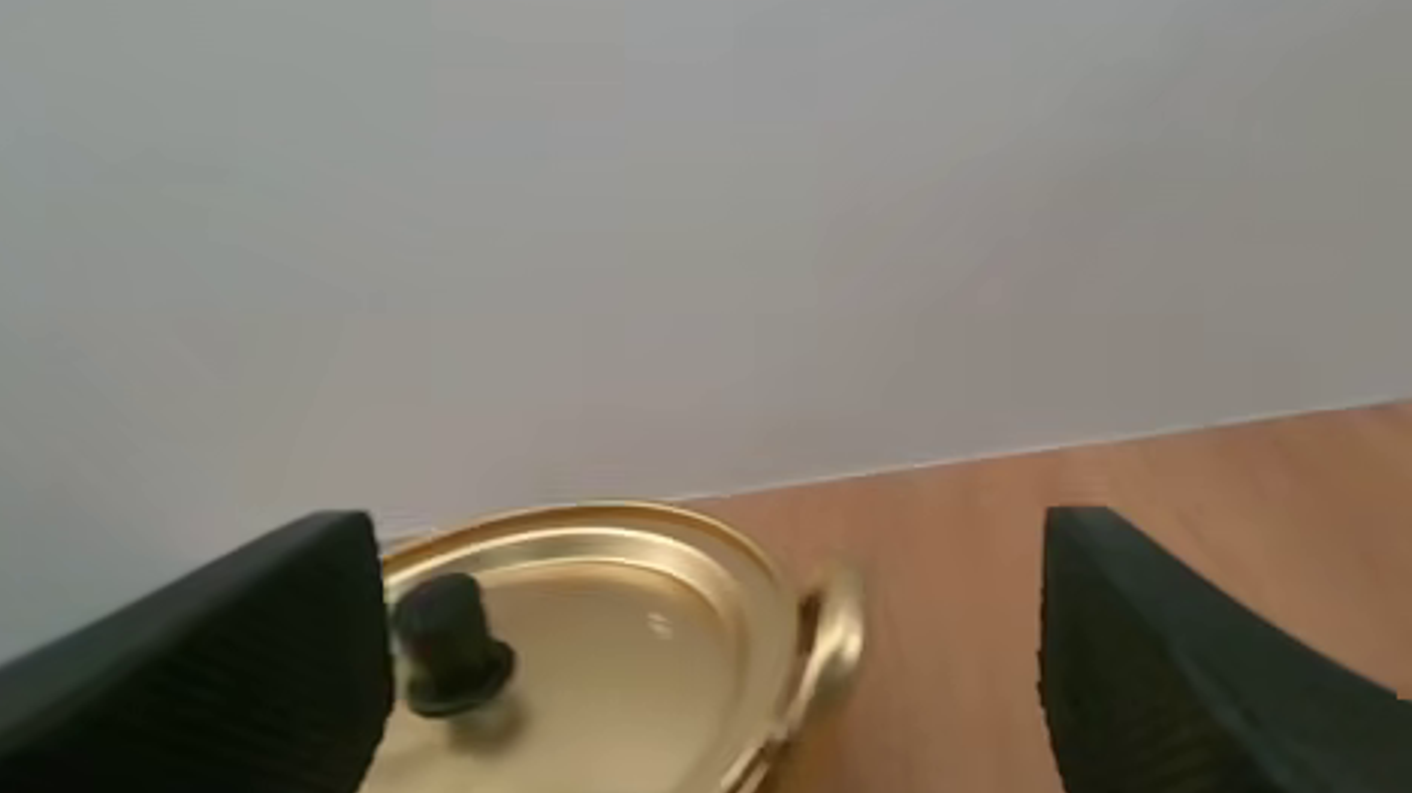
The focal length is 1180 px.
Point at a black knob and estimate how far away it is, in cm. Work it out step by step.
Location: (448, 640)
Edges: (413, 585), (475, 709)
Size in pixels = √((475 - 413)² + (709 - 585)²) = 139 px
Real size ≈ 3.3 cm
Depth = focal length × real size / size in pixels = 1180 × 3.3 / 139 = 28.0 cm
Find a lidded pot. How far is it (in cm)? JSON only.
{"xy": [595, 719], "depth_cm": 27.5}
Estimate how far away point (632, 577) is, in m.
0.334
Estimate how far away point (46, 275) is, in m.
0.470
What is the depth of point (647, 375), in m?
0.491
